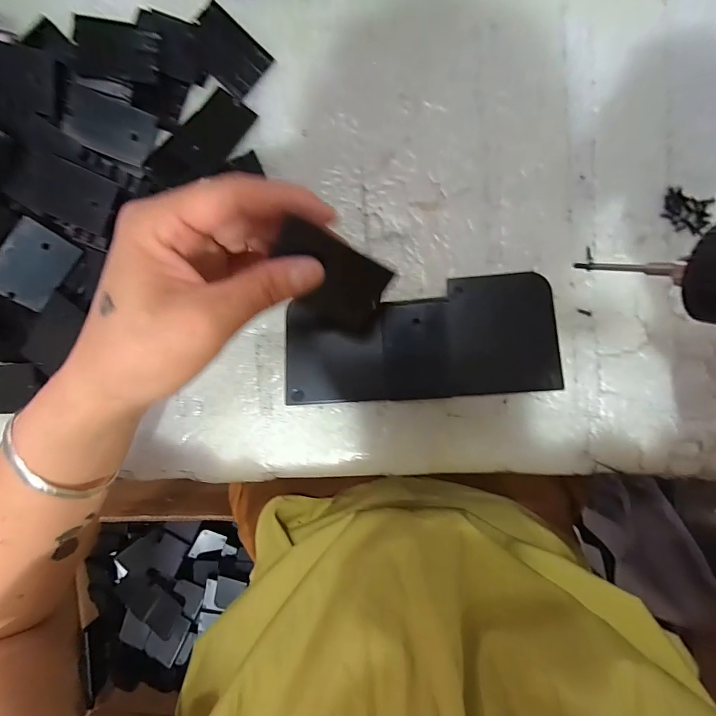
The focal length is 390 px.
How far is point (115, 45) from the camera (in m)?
0.260
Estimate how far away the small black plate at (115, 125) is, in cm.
26.6
